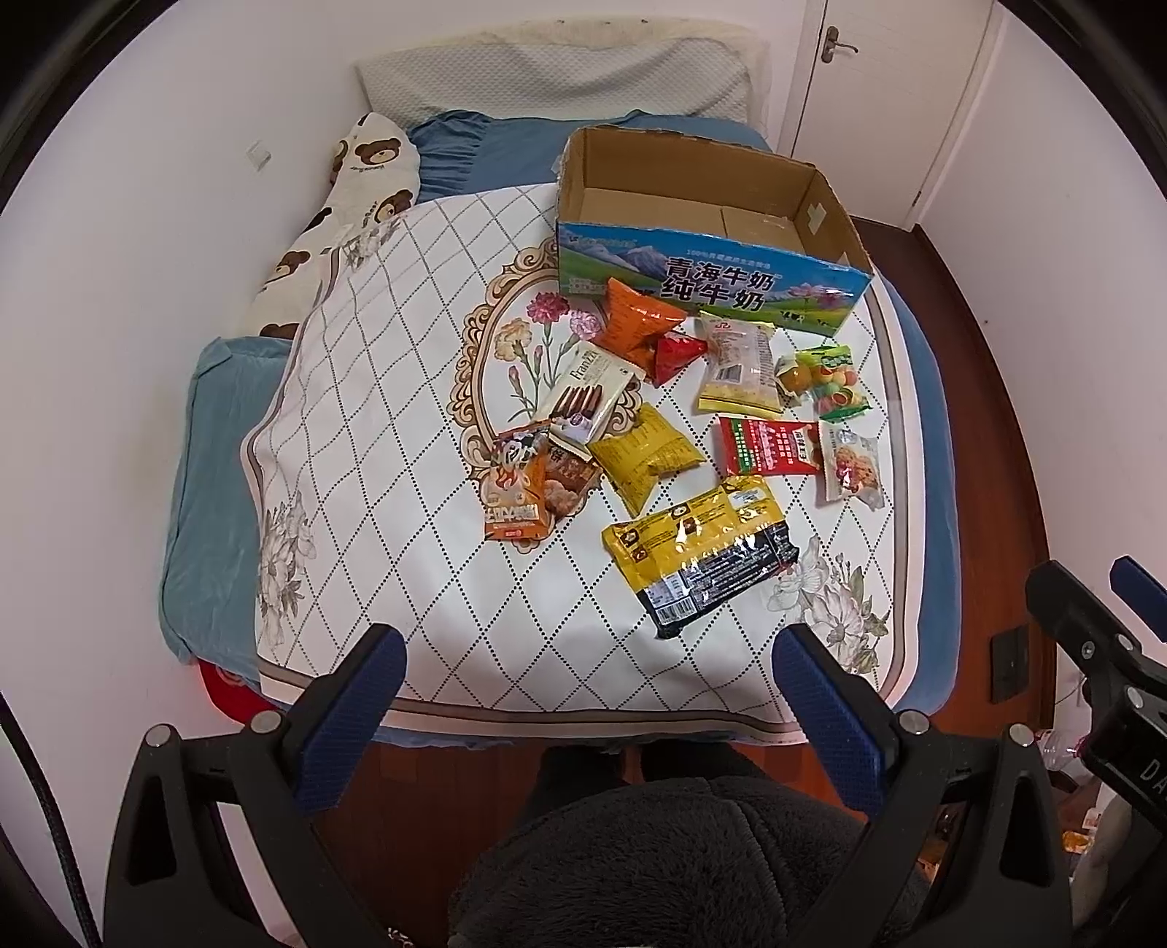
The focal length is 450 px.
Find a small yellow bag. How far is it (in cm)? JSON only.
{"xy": [646, 456], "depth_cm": 64.4}
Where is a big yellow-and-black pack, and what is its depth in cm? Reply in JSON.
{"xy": [697, 555], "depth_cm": 60.5}
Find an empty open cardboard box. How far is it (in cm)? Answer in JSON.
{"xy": [701, 278], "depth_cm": 63.4}
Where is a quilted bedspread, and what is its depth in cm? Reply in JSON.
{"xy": [380, 453], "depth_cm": 69.0}
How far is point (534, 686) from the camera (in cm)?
61.5
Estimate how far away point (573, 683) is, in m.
0.62
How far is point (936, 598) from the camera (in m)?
0.60
